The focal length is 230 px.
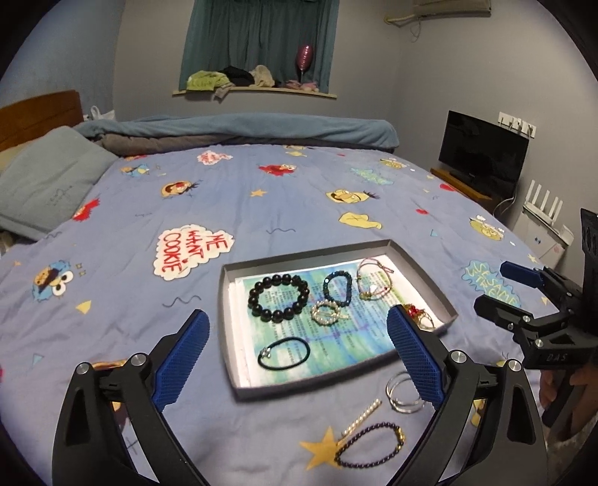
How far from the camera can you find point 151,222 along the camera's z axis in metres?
0.440

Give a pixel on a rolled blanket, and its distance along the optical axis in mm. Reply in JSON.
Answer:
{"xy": [243, 129], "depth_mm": 1012}

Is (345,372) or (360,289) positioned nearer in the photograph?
(345,372)

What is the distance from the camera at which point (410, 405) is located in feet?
0.621

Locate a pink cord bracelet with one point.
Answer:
(374, 269)

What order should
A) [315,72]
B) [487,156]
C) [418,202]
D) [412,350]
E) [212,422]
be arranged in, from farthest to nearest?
[315,72]
[487,156]
[418,202]
[212,422]
[412,350]

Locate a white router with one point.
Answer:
(544, 206)

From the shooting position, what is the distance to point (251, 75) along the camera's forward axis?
1.828 metres

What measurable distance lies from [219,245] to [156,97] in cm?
215.1

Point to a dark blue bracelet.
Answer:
(347,288)

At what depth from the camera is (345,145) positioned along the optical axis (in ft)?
3.778

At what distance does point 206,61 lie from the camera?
167.3 cm

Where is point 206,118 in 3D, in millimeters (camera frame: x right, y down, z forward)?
(-463, -648, 964)

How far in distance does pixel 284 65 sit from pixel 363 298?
2.928 metres

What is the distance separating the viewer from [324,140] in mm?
1116

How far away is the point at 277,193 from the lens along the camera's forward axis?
23.77 inches

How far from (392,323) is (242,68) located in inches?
113.93

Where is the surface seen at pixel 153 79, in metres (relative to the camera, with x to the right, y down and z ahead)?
(-1.355, -1.567, 1.390)

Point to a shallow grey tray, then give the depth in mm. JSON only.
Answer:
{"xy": [228, 329], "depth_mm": 261}

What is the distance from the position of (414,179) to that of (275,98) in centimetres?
174.0

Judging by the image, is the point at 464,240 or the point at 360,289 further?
the point at 464,240

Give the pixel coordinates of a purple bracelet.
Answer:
[368,430]

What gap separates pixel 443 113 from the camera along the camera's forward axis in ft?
4.734
